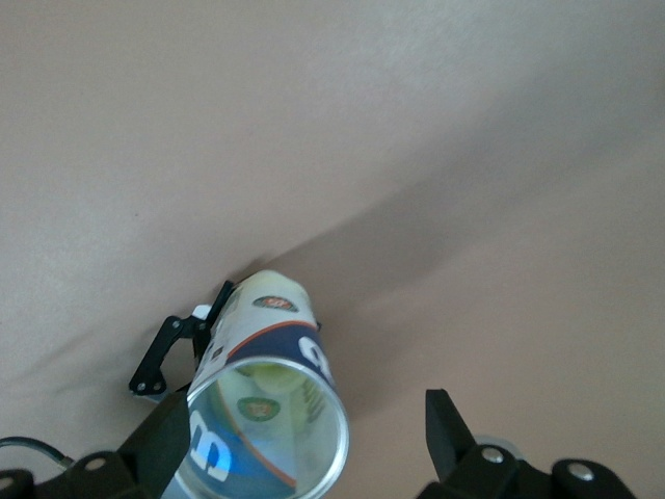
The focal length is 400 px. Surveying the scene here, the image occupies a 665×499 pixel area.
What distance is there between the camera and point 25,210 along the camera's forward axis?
334 millimetres

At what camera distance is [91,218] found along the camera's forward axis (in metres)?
0.34

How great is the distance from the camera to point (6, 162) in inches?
12.77

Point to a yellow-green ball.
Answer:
[271,387]

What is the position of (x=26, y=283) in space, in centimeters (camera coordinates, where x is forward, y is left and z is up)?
(34.8, 27.0, -2.8)

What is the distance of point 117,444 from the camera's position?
1.283ft

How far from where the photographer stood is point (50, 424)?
1.252 feet

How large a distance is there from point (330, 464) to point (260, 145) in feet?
0.81

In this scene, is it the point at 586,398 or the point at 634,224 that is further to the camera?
the point at 586,398

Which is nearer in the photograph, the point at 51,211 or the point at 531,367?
the point at 51,211

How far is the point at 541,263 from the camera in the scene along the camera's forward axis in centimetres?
38.4

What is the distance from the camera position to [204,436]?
0.695 ft

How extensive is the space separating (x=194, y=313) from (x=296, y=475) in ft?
0.64

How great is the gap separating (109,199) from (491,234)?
34.0 cm

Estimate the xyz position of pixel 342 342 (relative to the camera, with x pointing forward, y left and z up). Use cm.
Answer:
(38.7, -0.7, -8.8)

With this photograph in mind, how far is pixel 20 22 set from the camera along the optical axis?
11.93 inches

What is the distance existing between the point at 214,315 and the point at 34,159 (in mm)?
194

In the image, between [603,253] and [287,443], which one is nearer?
[287,443]
